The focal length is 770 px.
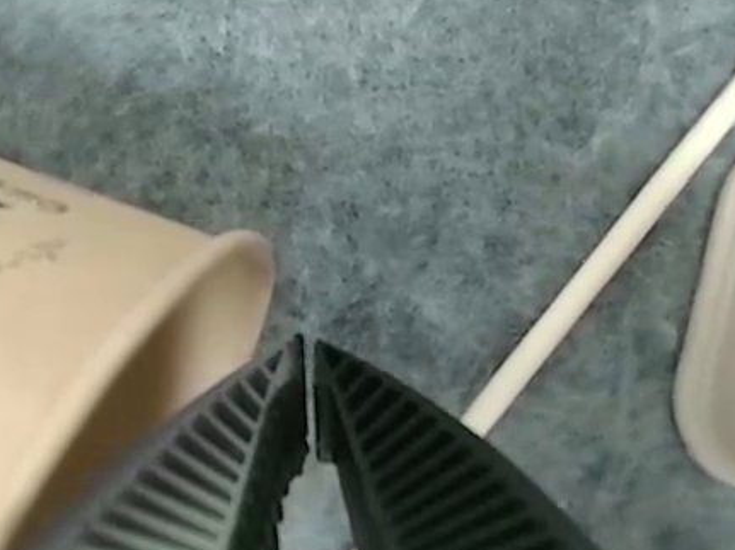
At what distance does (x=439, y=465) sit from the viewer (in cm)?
9.5

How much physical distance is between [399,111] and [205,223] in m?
0.043

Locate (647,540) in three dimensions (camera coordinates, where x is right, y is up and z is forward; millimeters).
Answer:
(58, -55, 158)

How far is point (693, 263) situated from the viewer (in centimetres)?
15.5

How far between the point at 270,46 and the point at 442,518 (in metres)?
0.096

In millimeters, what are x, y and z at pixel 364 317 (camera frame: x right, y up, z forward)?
(-1, -8, 151)

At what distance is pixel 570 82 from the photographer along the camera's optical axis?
0.490 ft

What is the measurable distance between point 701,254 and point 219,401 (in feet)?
0.339

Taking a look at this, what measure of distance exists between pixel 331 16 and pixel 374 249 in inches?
1.78

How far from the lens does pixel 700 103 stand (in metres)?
0.152

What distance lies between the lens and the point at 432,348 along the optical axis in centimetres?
15.2

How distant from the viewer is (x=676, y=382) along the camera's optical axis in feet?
0.512

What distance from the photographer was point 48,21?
0.145 m

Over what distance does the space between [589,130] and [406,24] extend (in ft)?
0.135

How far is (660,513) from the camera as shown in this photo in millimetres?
158

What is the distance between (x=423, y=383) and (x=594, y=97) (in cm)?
6.6

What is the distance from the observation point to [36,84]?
0.146 meters

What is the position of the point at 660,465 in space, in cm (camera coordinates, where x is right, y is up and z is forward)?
(6.1, -3.9, 15.8)
